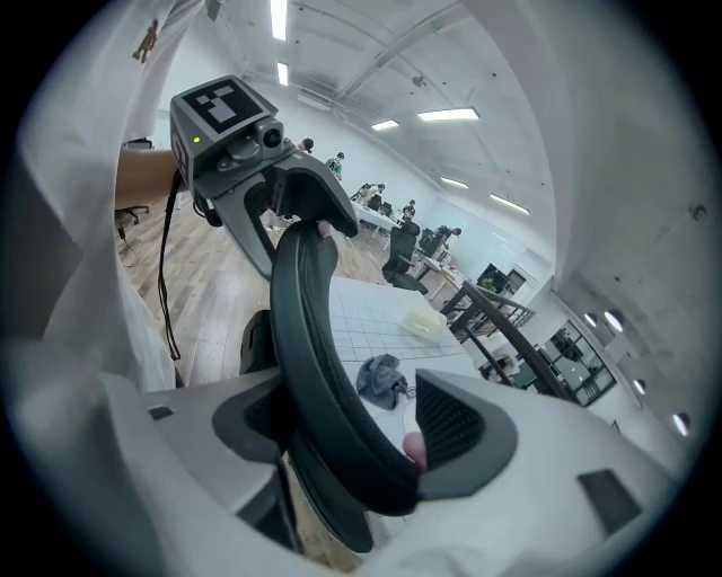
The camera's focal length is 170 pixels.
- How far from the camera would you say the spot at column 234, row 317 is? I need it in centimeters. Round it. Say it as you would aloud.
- One hundred twelve centimetres
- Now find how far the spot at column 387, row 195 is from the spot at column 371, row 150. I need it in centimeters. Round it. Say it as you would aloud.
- One hundred forty-eight centimetres
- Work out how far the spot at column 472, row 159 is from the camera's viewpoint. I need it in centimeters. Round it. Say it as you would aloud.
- Three hundred sixty-one centimetres
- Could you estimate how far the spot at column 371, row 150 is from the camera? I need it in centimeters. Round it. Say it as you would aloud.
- Four hundred twenty-six centimetres
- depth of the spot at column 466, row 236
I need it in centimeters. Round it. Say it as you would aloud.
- Four hundred eighty-six centimetres
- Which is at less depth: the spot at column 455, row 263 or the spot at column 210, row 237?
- The spot at column 210, row 237
